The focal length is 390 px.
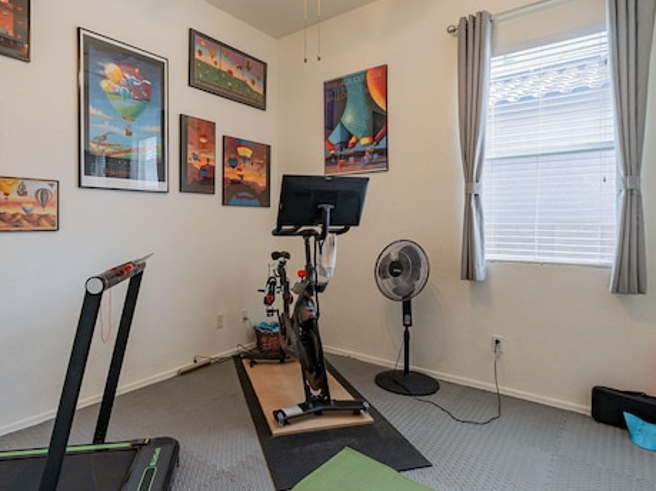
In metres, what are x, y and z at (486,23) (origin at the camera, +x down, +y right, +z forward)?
(-1.60, 1.11, 2.90)

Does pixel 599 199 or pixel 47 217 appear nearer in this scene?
pixel 47 217

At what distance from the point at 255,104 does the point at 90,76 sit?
161 cm

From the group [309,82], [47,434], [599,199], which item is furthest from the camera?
[309,82]

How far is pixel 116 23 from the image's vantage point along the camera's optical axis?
8.45 feet

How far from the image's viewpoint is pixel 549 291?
2.90m

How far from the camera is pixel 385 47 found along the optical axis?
341 cm

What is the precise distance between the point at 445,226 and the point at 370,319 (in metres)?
1.06

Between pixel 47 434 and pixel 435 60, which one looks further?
pixel 435 60

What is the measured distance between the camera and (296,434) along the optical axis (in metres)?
2.34

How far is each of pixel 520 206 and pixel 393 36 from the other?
175 centimetres

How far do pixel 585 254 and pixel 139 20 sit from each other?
354cm

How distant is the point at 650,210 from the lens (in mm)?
2582

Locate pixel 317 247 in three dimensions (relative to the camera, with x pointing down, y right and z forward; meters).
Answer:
(0.01, -0.09, 2.86)

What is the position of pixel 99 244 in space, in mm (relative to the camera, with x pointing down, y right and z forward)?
(-5, -1613, 2573)

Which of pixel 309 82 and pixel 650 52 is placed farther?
pixel 309 82

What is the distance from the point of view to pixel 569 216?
2828 millimetres

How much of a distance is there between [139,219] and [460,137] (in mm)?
2489

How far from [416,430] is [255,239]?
86.4 inches

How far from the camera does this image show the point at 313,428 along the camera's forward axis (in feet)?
7.86

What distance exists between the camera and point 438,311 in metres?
3.30

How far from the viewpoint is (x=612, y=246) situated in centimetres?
270

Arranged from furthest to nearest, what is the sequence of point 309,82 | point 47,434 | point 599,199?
point 309,82 > point 599,199 > point 47,434
